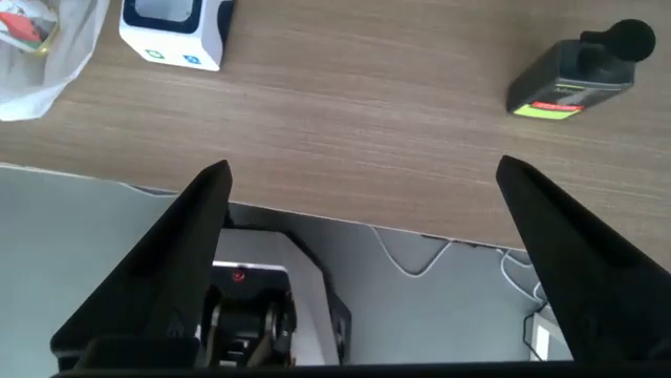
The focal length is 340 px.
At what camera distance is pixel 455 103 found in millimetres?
377

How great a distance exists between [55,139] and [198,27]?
228 mm

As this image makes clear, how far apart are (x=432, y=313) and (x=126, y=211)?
3.406 ft

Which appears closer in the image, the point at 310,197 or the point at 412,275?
the point at 310,197

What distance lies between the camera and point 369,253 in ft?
3.490

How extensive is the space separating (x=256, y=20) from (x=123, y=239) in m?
1.024

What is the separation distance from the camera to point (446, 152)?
14.73 inches

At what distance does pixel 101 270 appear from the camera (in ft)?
3.705

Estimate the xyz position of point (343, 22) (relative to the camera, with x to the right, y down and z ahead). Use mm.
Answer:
(9, -189, 393)

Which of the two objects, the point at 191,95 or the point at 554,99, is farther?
the point at 191,95

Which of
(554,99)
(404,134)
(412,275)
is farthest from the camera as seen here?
(412,275)

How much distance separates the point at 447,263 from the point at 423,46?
79.6 centimetres

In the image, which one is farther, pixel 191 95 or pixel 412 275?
pixel 412 275

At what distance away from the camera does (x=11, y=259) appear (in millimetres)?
1145

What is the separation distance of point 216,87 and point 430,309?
896 mm

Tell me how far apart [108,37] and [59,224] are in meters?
1.040

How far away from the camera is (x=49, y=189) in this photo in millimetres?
1162

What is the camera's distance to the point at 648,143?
0.365 metres

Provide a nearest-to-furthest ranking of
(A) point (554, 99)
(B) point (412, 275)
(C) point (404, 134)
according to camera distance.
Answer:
1. (A) point (554, 99)
2. (C) point (404, 134)
3. (B) point (412, 275)

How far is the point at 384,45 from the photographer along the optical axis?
0.387 m

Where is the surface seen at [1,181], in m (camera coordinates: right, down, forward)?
(-1.158, -0.020, 1.172)

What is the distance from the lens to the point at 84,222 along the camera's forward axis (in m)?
1.143

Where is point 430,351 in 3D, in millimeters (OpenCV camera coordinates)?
(280, 487, 1012)
